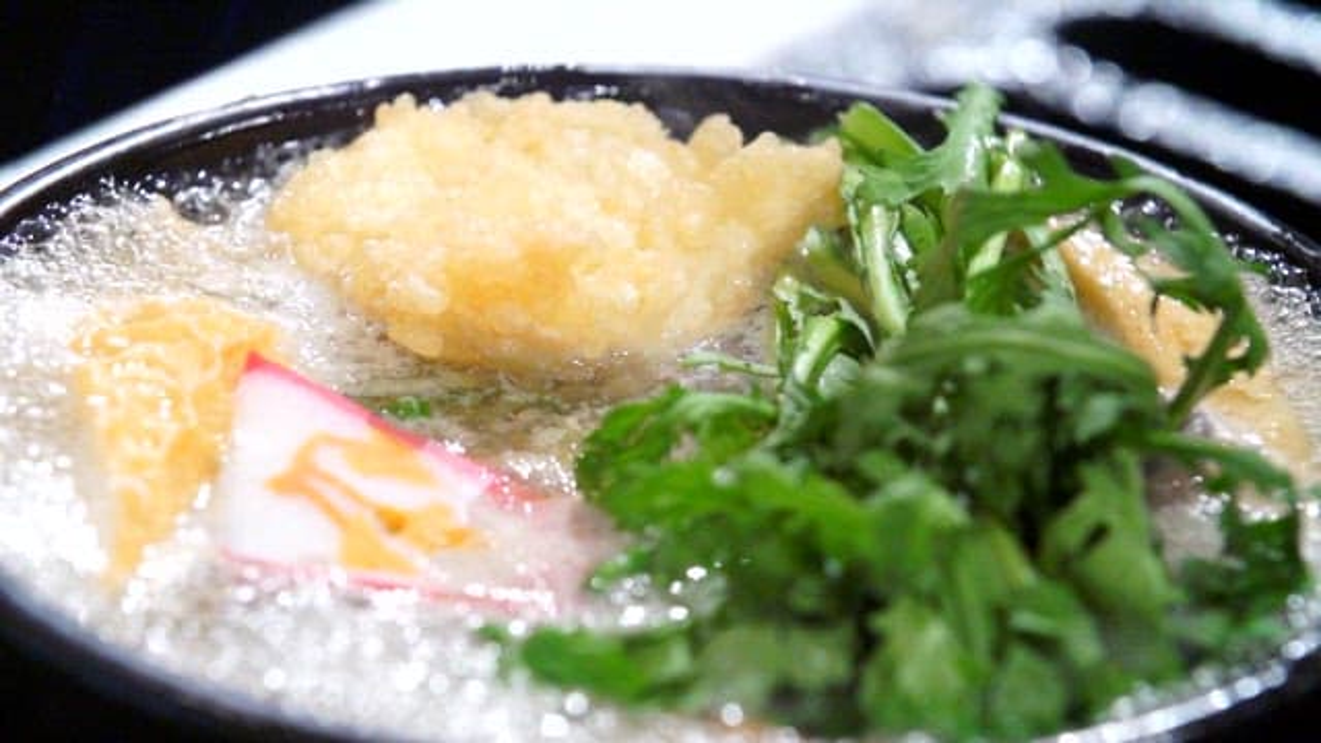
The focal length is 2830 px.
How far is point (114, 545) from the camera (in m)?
0.361
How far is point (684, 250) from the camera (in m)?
0.436
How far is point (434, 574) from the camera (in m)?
0.363
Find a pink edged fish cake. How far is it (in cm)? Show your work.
Location: (389, 504)
Edges: (232, 446), (583, 574)
Size in pixels = sqrt((583 - 232)^2 + (574 - 446)^2) = 374 px
Physical size ≈ 4.9 cm
Distance = focal length * physical size / size in pixels = 2830 * 4.9 / 374 = 37.1 cm
